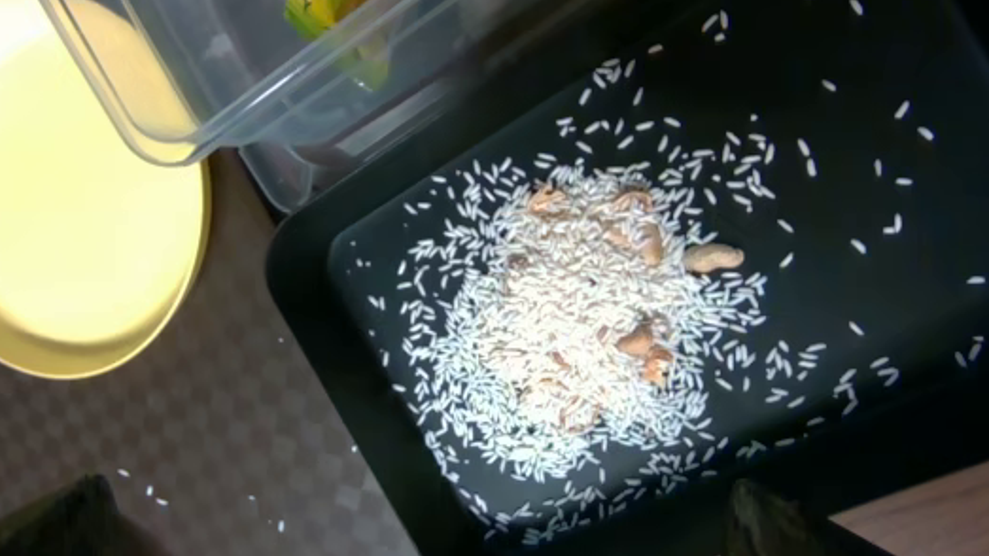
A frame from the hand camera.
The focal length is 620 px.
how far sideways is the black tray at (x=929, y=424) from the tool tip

right 18 cm

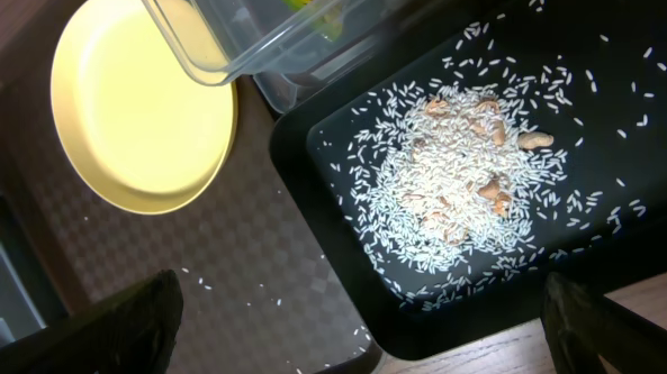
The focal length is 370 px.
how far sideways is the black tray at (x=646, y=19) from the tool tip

right 17 cm

